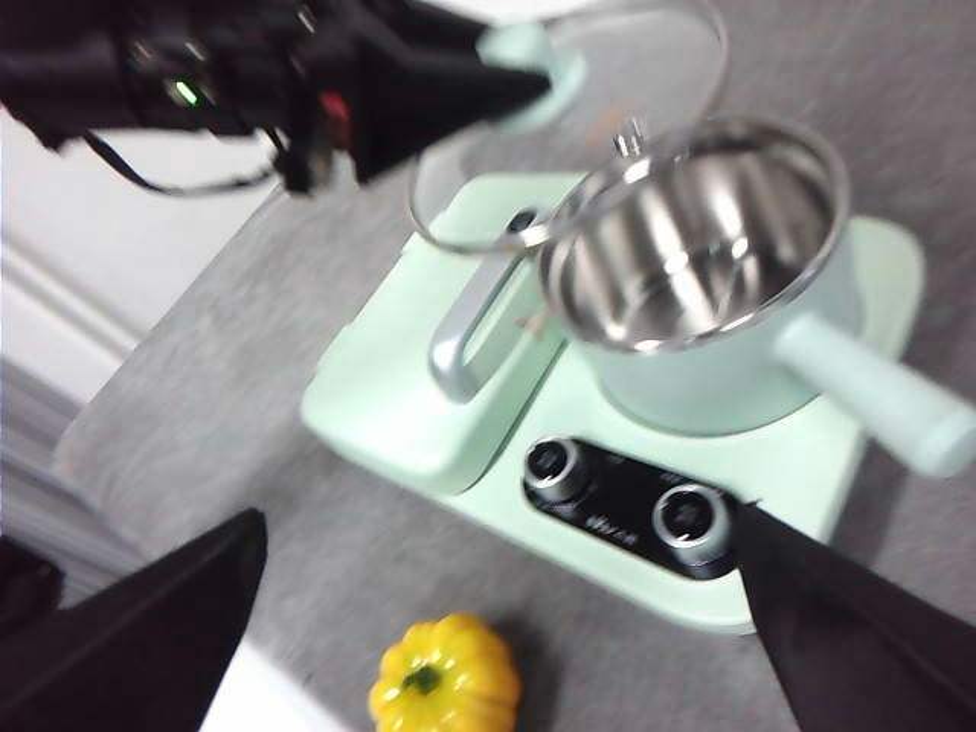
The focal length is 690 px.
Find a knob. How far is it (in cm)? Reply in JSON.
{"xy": [693, 525], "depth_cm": 32.8}
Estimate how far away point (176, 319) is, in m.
0.87
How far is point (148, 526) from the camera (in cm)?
64.8
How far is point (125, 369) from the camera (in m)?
0.85
